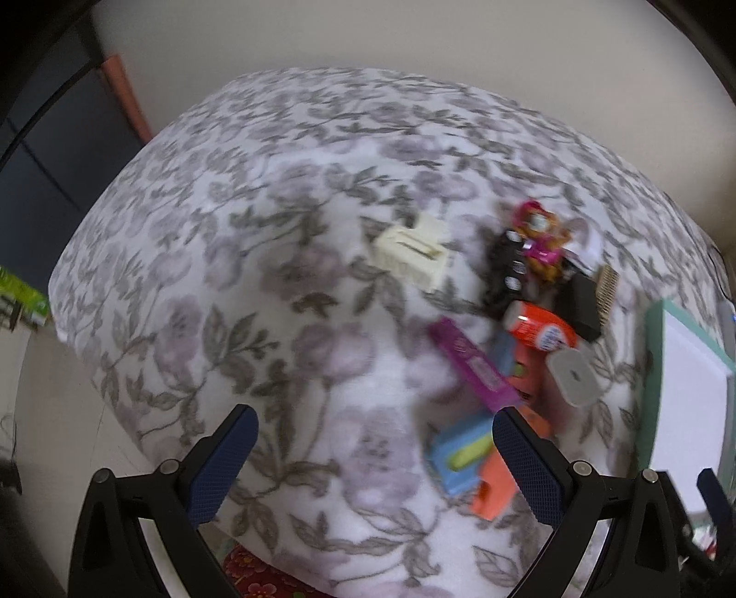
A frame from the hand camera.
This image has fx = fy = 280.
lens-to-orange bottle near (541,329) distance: 15.6 centimetres
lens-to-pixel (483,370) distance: 16.1 centimetres
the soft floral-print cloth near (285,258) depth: 23.1 centimetres
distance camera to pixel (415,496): 16.1 centimetres
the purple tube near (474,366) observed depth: 16.4 centimetres
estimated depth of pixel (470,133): 29.0 centimetres
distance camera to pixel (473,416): 15.5 centimetres
